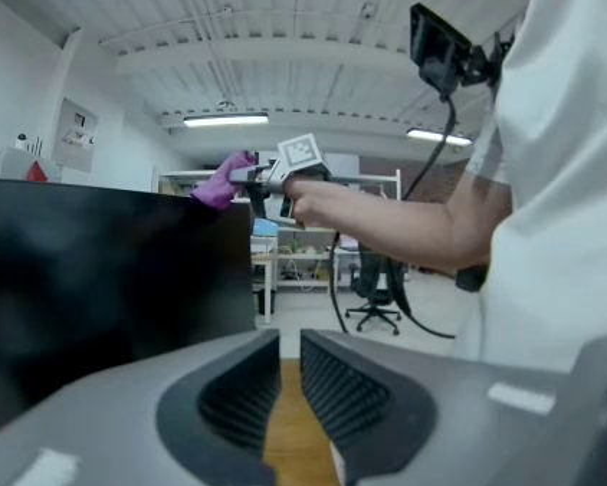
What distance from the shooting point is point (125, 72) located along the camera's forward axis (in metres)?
1.347

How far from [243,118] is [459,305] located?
354.2 cm

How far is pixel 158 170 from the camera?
2718 mm

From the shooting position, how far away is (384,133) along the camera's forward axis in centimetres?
312.0

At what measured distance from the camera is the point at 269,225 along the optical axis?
2469 millimetres

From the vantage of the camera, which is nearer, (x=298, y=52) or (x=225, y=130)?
(x=298, y=52)

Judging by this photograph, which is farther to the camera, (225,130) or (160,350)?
(225,130)

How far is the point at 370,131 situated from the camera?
3.108 metres

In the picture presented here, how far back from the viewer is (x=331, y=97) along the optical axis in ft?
8.187

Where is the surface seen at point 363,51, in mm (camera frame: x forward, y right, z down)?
(1517, 580, -1690)

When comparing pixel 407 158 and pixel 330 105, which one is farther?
pixel 407 158

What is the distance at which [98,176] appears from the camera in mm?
1465

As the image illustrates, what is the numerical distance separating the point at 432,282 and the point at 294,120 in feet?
11.101

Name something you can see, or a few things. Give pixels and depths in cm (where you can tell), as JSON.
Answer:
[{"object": "monitor", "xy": [53, 278]}, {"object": "cloth", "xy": [219, 179], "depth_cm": 39.3}]

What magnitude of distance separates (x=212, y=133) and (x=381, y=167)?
3114 millimetres

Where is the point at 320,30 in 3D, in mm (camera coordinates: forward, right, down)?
(1380, 193, -1791)

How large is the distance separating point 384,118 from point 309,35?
2008mm

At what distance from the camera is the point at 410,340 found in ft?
6.086
